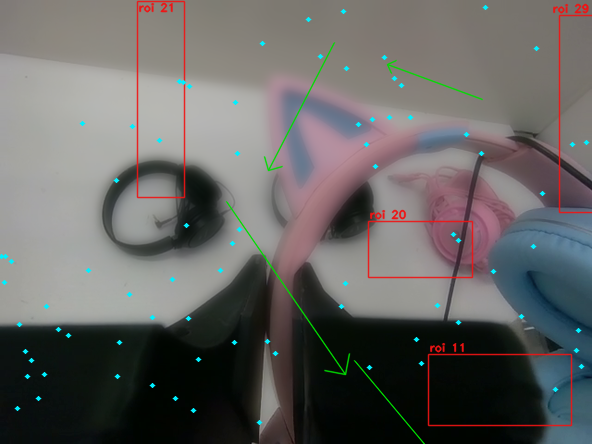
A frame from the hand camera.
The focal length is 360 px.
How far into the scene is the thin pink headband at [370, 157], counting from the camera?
~0.131 meters
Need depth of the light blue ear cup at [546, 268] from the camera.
~0.167 meters
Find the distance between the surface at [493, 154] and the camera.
~0.163 meters
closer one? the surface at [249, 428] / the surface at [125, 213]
the surface at [249, 428]
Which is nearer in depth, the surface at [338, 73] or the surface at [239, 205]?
the surface at [239, 205]
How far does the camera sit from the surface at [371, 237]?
~0.612 meters
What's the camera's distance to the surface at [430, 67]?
~0.712 meters
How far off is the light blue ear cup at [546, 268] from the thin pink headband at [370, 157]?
~0.106 meters
